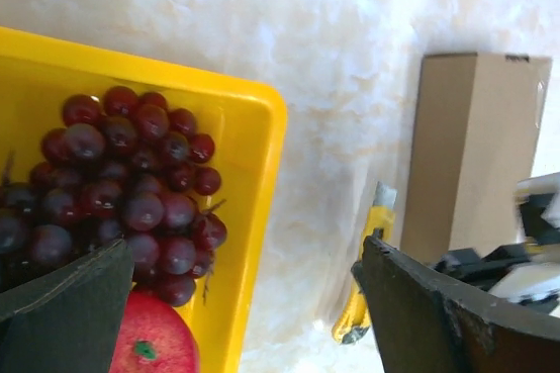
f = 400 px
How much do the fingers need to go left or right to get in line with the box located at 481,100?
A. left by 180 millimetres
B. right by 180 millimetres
B
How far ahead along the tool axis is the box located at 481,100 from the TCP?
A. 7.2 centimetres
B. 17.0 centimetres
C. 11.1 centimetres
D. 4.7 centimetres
B
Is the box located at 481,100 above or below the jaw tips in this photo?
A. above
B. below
A
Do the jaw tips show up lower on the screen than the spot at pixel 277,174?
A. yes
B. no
A
